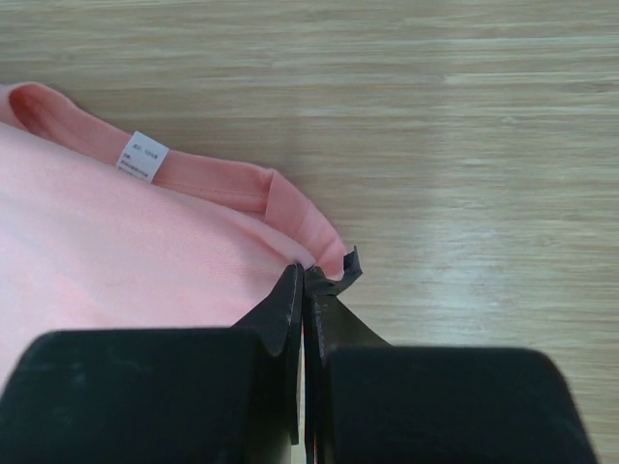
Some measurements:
**Question:** Could you work out the distance between the surface at (8, 242) and the surface at (177, 89)?
**Answer:** About 5.1 in.

**Question:** So how far away from us is the surface at (515, 21) in this picture?
**Answer:** About 7.7 in.

**Question:** Can you tell if the surface at (8, 242) is closer to the camera than the surface at (6, 159)?
**Answer:** No.

**Question:** Depth of the surface at (305, 115) from the viewer?
**Answer:** About 8.4 in.

**Question:** how far away is the surface at (38, 227) from the camera in this shot
**Answer:** About 7.9 in.

**Question:** what depth is the surface at (293, 59) at
**Answer:** About 8.2 in.

**Question:** Tell me how far into the scene the surface at (177, 89) sits, measured from the camera.
**Answer:** About 8.5 in.

